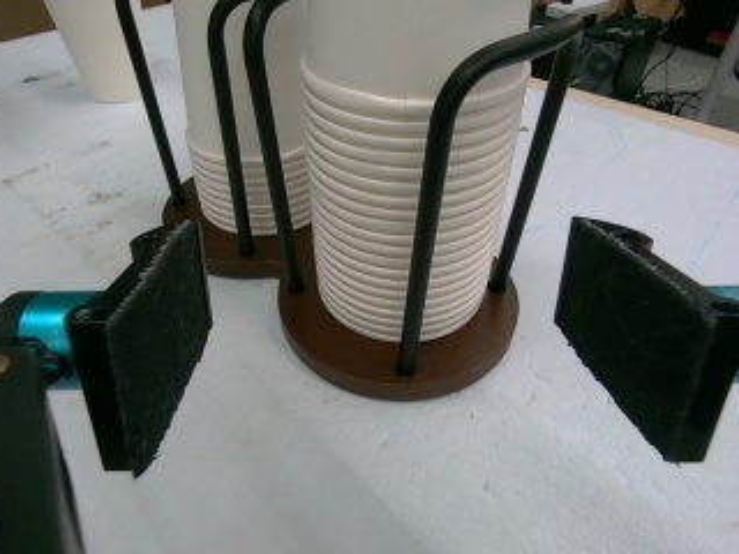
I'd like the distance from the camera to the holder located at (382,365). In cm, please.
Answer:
~19.7 cm
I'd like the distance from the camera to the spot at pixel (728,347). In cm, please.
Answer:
~7.1 cm
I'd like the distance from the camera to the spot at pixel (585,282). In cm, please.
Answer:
~10.1 cm
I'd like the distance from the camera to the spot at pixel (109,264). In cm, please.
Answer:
~25.7 cm
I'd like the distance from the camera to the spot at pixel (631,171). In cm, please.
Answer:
~33.1 cm
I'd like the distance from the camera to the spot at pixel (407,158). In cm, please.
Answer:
~15.2 cm
